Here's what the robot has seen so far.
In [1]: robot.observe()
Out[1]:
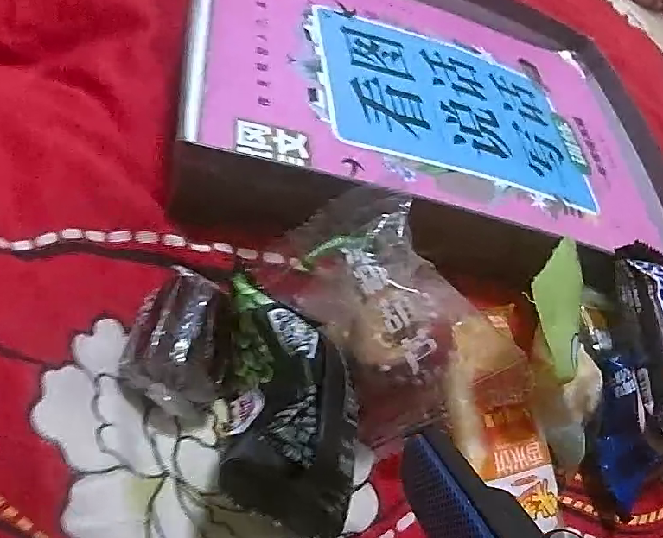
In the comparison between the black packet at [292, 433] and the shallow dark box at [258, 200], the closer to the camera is the black packet.
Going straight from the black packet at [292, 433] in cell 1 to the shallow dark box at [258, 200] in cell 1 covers 8 cm.
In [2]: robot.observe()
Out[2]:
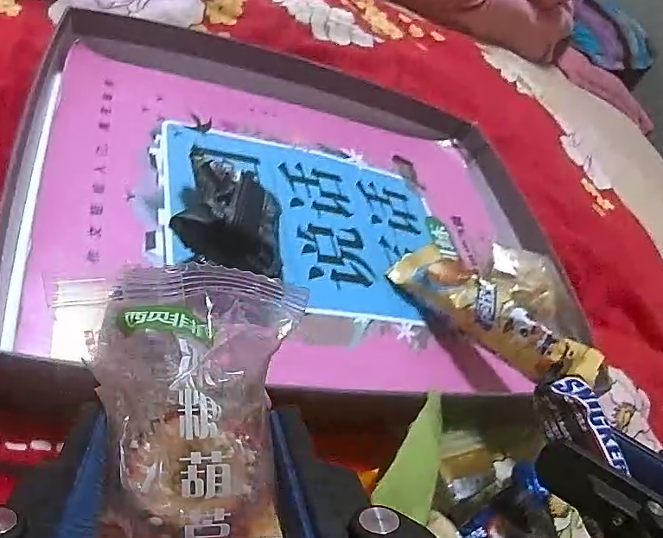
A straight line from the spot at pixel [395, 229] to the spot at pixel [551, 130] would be 38 cm long.
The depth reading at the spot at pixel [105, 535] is 10 cm.
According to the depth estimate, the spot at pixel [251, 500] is 10 cm from the camera.
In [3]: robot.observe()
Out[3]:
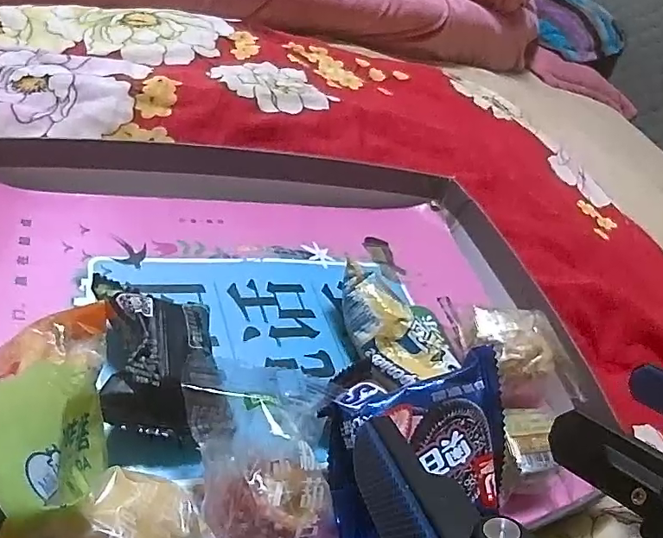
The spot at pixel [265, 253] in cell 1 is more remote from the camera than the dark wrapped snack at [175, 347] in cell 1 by 5 cm.
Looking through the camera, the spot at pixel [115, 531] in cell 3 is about 11 cm away.
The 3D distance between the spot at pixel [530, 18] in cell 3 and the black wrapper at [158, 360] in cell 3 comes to 132 cm.
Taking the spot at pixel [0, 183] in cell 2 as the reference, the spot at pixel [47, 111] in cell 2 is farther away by 4 cm.
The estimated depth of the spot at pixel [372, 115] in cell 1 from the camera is 24 cm.
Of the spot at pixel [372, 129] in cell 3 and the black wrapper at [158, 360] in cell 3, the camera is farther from the spot at pixel [372, 129] in cell 3.
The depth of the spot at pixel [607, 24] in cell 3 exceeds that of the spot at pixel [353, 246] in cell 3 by 108 cm.
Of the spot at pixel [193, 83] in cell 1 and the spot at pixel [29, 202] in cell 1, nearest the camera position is the spot at pixel [29, 202] in cell 1.
